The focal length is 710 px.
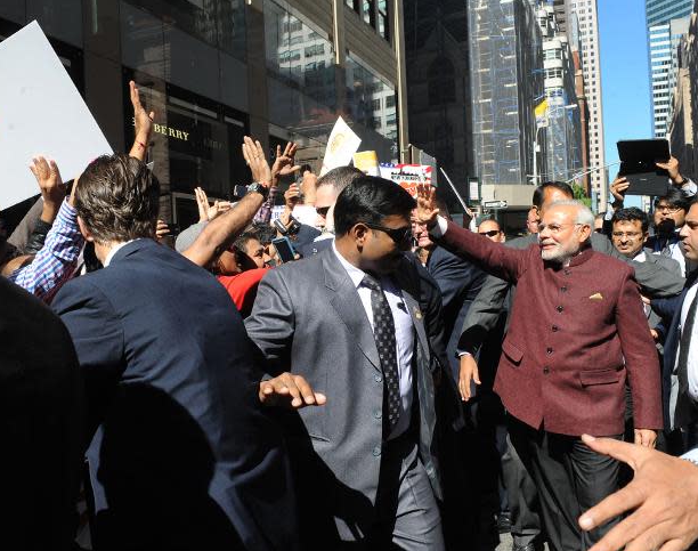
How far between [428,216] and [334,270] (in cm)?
117

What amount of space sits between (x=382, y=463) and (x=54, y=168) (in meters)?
1.97

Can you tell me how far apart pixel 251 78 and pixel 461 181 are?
31699 mm

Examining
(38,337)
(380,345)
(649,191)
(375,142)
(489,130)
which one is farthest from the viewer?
(489,130)

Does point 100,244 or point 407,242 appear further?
point 407,242

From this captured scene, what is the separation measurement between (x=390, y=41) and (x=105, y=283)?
1028 inches

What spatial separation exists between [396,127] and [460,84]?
19289 millimetres

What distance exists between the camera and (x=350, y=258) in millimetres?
3259

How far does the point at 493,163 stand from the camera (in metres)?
45.7

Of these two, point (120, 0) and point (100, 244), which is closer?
point (100, 244)

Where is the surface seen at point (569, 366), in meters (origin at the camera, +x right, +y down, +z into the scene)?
(1.27, 0.52, 4.01)

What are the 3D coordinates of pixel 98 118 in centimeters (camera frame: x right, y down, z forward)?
(-365, -229, 1047)

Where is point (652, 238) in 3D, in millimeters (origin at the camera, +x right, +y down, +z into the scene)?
(3602, -433, 8270)

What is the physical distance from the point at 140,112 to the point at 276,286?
1.16 m

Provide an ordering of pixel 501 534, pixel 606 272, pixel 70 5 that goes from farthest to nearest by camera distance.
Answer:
pixel 70 5
pixel 501 534
pixel 606 272

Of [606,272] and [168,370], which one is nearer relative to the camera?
[168,370]

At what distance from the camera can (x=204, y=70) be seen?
13.7 m

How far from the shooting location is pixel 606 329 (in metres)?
4.03

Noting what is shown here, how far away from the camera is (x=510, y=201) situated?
46.3 meters

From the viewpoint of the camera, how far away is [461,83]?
44.3 meters

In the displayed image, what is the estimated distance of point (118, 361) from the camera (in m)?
2.06

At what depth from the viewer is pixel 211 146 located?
14.0 meters

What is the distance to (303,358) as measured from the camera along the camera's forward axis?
3.10m
